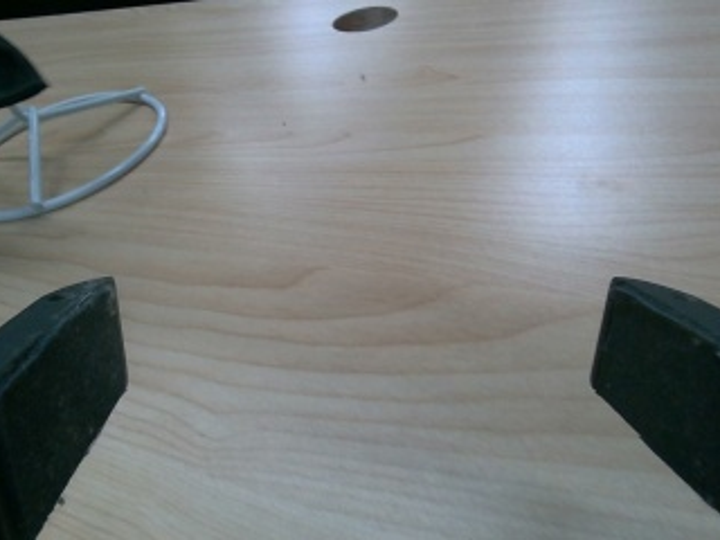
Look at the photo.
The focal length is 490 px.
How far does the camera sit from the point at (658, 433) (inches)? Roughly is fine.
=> 3 in
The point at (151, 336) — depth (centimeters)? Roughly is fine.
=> 18 cm
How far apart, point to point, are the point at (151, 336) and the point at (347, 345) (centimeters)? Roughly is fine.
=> 7 cm
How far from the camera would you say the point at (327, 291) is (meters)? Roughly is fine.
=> 0.18 m
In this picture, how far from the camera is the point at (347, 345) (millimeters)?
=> 164 mm
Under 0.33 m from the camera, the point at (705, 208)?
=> yes
